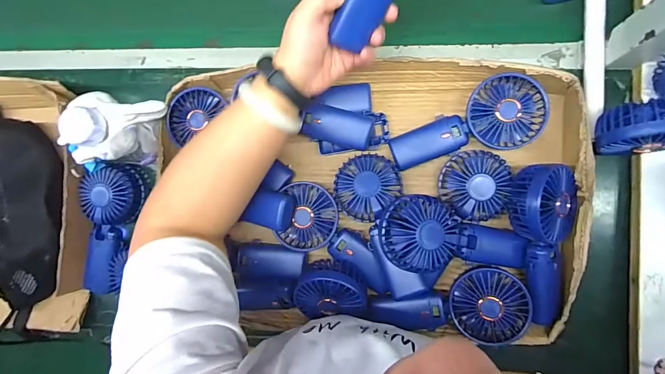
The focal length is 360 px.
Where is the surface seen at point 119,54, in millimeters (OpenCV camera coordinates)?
(-318, -198, 539)

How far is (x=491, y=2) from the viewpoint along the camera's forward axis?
509 mm

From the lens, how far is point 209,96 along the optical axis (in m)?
0.480

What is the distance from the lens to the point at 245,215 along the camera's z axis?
1.375 feet

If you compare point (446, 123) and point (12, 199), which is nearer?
point (446, 123)

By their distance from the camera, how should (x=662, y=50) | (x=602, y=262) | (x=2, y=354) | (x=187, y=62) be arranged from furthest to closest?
(x=2, y=354) → (x=187, y=62) → (x=602, y=262) → (x=662, y=50)

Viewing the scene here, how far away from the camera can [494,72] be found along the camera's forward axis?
1.397 ft

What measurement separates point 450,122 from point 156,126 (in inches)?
14.70

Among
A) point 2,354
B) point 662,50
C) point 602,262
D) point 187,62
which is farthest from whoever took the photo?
point 2,354

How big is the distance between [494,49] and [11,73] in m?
0.723

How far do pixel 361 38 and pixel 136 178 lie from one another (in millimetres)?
365

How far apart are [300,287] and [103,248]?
292mm

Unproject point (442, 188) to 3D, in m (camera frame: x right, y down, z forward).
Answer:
(0.139, 0.002, 0.454)

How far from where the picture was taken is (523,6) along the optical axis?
1.613 feet

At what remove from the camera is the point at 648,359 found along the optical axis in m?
0.407

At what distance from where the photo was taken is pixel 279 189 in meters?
0.462

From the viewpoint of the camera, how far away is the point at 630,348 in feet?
1.381

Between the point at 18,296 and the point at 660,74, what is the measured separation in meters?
0.857

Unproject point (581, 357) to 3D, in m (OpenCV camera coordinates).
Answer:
(0.306, 0.210, 0.442)

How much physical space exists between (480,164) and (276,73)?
258mm

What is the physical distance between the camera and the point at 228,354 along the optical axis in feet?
0.922

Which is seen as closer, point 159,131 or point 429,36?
point 159,131

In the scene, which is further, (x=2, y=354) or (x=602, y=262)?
(x=2, y=354)
